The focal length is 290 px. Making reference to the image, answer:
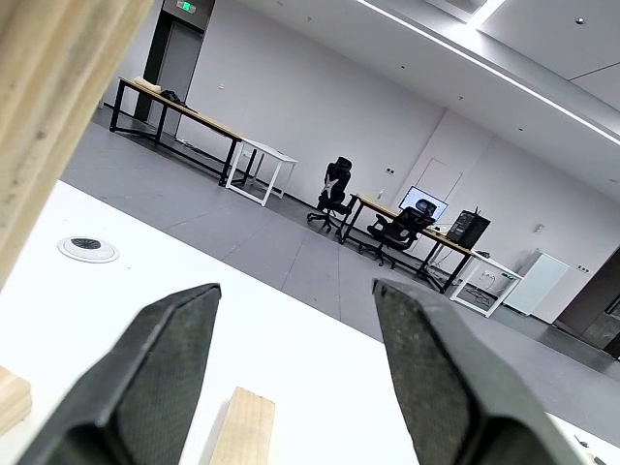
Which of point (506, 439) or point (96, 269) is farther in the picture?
point (96, 269)

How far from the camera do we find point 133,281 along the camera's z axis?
329 millimetres

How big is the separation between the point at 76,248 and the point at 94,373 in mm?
359

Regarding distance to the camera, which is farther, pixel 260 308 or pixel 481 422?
pixel 260 308

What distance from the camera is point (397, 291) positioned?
8.1cm

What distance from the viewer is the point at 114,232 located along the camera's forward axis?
0.394 metres

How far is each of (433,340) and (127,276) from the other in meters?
0.354

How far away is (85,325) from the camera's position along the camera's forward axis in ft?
0.827

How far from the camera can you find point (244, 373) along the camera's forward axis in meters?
0.276

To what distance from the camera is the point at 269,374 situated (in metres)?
0.288

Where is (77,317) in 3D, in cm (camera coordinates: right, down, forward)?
(-20.1, 5.8, 25.6)

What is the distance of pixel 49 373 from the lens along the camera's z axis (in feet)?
0.672

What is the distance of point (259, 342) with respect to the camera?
320mm

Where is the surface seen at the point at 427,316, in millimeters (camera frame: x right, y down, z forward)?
(27, 15, 66)

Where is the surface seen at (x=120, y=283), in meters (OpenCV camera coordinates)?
(-0.201, 0.035, 0.317)

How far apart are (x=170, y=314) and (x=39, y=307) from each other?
10.48 inches

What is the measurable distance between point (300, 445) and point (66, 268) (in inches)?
11.27

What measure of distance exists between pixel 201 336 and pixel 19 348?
0.731ft

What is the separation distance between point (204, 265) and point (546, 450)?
410 mm

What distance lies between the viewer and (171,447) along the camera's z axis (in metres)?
0.067
